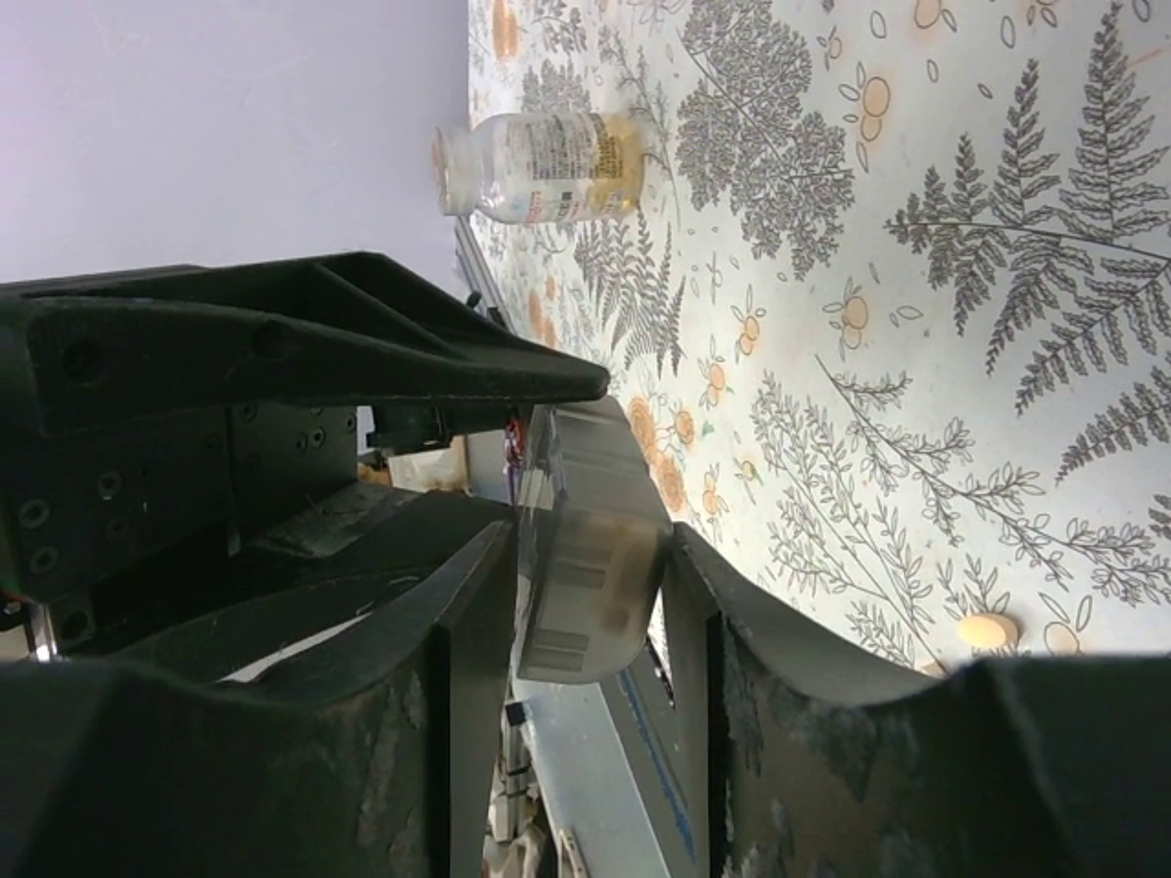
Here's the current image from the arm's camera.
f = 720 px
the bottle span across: 2 in.
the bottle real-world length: 4 in.
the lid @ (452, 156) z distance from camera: 13 in.
